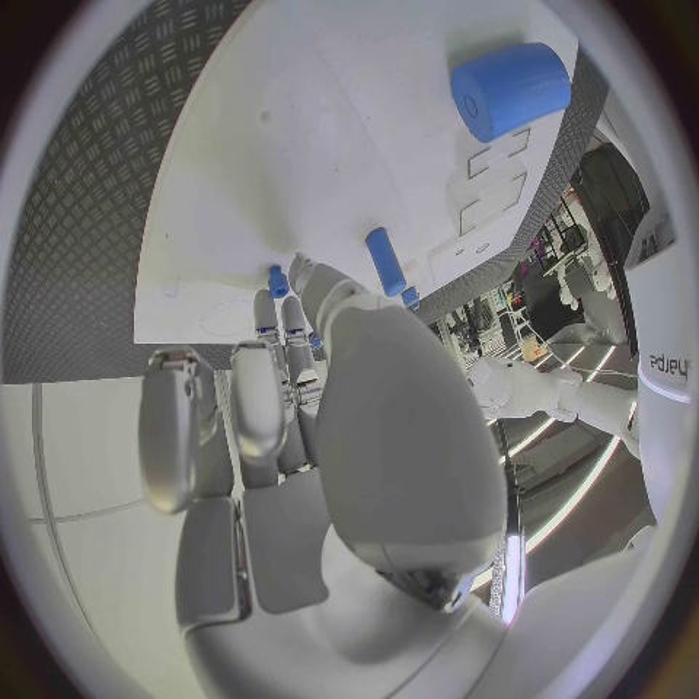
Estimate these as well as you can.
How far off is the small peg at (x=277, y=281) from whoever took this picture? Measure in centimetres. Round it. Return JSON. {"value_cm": 12}
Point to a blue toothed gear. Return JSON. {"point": null}
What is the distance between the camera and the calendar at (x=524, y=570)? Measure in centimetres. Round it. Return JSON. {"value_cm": null}
